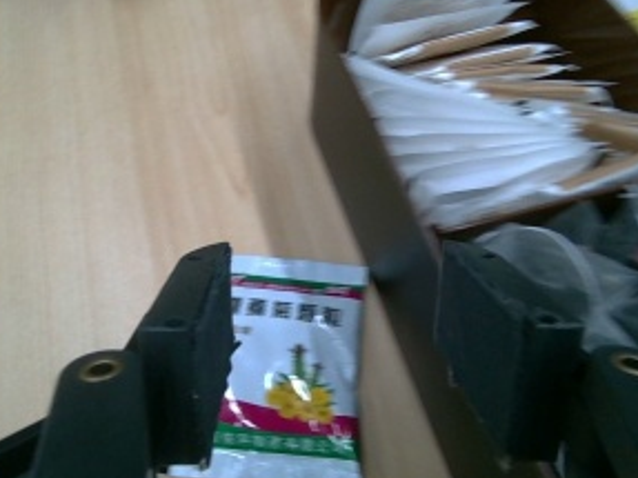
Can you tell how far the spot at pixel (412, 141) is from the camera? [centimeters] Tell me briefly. From where the picture was taken, the spot at pixel (412, 141) is about 16.1cm away.
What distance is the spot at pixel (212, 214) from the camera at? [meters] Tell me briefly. The range from the camera to the spot at pixel (212, 214) is 0.203m.
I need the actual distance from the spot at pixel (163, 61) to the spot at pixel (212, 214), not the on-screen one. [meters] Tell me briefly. The distance from the spot at pixel (163, 61) to the spot at pixel (212, 214) is 0.099m.
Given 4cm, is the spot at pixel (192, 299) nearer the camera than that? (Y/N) N
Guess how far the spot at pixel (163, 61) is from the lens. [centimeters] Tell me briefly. From where the picture was taken, the spot at pixel (163, 61) is about 24.6cm away.
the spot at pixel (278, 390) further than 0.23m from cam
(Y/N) N
